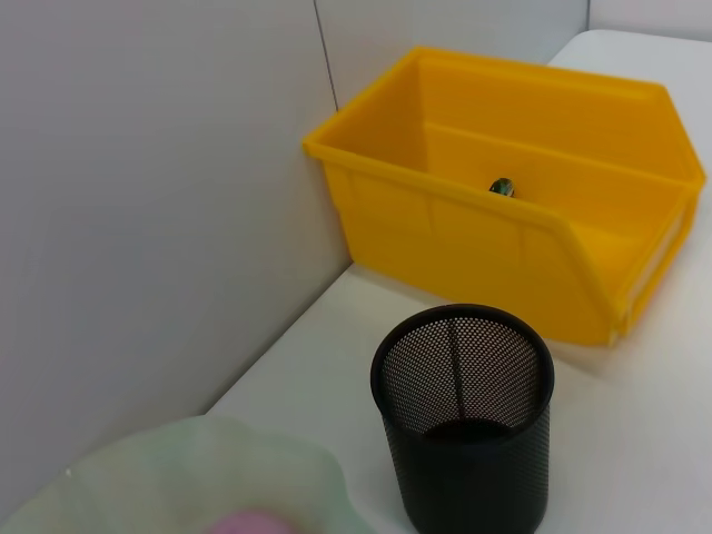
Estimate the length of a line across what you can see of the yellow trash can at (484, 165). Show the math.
Physical size ≈ 24.5 cm
Edge pixels: (340, 109), (682, 243)
Apparent size = sqrt((682 - 340)^2 + (243 - 109)^2) = 367 px
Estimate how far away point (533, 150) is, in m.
0.505
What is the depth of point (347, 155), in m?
0.437
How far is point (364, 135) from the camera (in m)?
0.495
